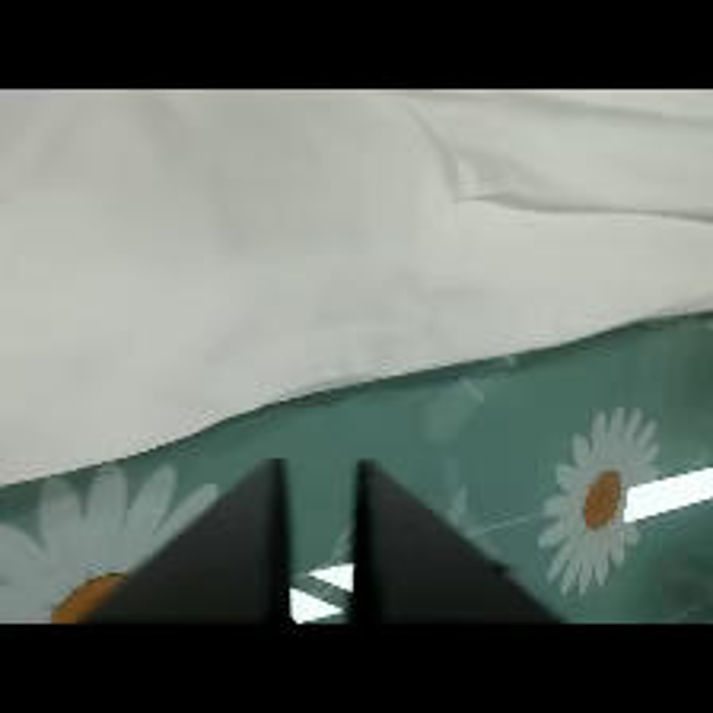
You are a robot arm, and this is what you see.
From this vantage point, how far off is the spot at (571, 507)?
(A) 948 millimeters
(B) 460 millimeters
B
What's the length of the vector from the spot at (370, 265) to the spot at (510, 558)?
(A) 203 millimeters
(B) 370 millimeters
A
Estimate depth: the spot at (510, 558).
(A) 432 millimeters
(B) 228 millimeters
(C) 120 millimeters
A
